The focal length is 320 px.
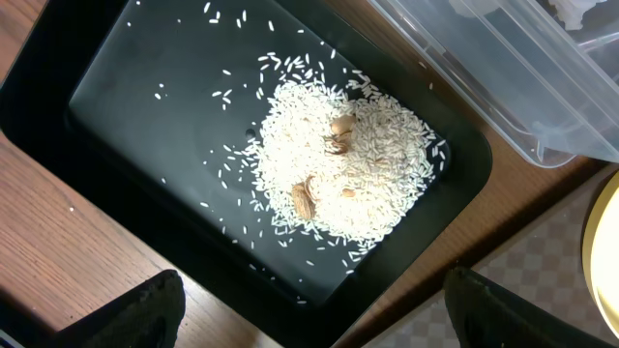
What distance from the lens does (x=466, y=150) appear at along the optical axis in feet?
0.665

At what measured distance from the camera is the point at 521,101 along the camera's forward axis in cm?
20.7

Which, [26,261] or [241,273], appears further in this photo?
[26,261]

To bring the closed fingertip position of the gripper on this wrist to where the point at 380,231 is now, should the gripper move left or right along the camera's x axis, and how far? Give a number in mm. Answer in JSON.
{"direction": "right", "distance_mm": 52}

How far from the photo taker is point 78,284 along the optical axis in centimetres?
26.7

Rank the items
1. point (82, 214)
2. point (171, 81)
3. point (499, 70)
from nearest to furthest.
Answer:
point (499, 70) → point (171, 81) → point (82, 214)

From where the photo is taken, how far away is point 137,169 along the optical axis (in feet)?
0.792

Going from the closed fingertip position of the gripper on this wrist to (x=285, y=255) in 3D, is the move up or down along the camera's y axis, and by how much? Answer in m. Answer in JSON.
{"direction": "down", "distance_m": 0.029}

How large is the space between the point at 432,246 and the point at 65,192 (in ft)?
0.967

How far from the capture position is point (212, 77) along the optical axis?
0.736 ft

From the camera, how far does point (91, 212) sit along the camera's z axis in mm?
253

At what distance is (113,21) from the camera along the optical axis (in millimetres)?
223

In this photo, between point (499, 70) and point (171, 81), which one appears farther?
point (171, 81)

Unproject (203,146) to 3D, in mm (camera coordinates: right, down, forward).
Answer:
(-80, -21, 233)

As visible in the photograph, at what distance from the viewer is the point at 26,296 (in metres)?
0.273

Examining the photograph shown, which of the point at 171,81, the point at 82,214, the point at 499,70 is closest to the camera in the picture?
the point at 499,70

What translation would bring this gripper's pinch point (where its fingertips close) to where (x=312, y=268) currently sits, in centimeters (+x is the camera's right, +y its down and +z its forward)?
(0.2, 3.9, 14.9)

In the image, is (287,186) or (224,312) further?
(224,312)

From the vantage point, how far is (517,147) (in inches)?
8.47

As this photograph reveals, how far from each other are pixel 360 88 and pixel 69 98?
21.8 centimetres

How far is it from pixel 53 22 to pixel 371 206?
23.6 centimetres

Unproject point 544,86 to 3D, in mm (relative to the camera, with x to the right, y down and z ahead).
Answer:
(153, -58, 204)

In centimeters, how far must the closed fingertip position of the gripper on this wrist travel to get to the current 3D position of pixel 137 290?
4.6

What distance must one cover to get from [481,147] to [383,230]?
8.9 centimetres

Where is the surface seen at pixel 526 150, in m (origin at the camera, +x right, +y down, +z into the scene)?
(0.149, -0.017, 0.215)

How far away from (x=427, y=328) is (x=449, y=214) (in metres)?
0.110

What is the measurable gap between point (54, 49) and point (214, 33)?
103 millimetres
